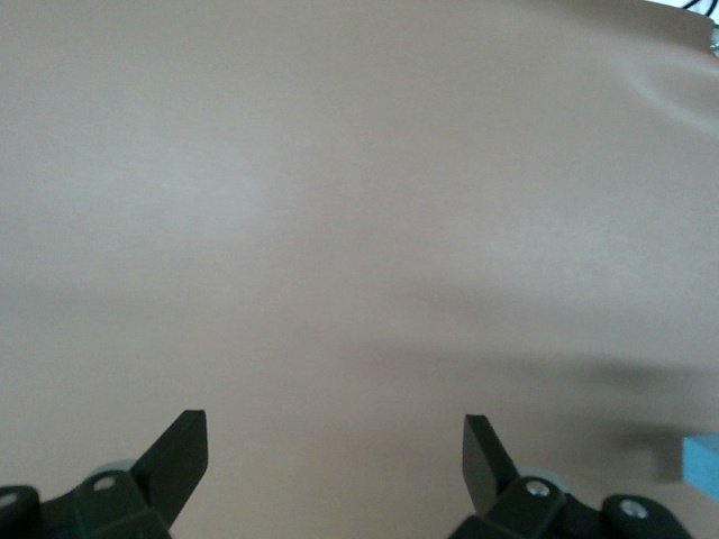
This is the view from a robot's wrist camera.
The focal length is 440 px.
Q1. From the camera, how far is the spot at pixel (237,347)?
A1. About 515 mm.

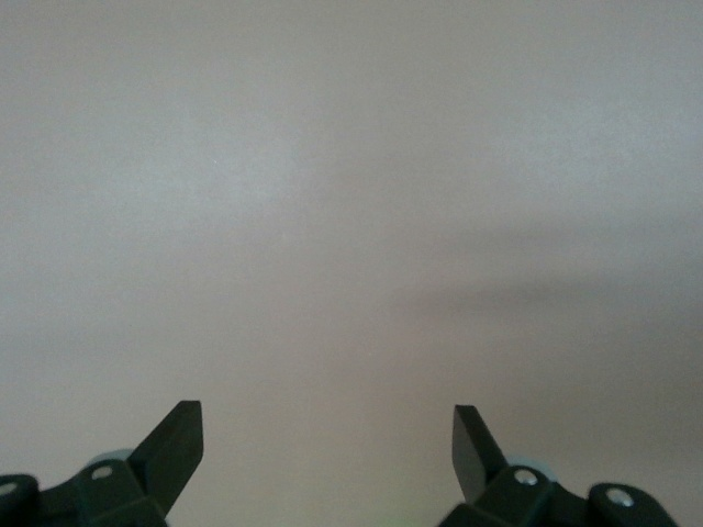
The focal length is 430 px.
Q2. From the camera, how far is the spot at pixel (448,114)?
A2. About 574 mm.

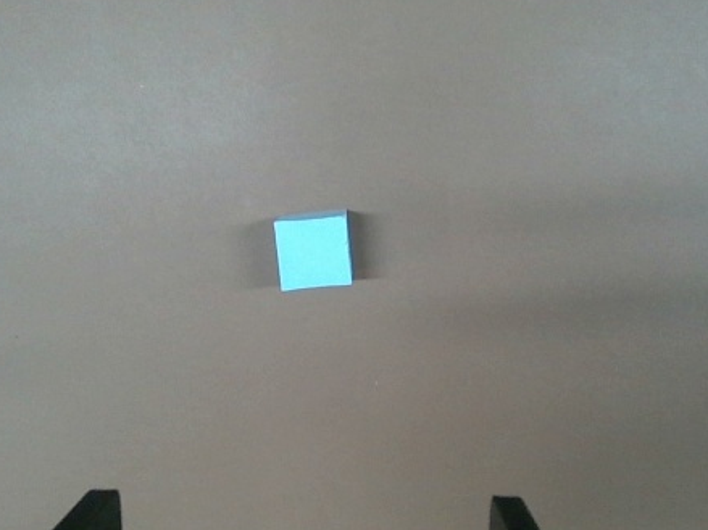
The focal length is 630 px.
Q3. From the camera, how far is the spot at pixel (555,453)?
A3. About 614 mm.

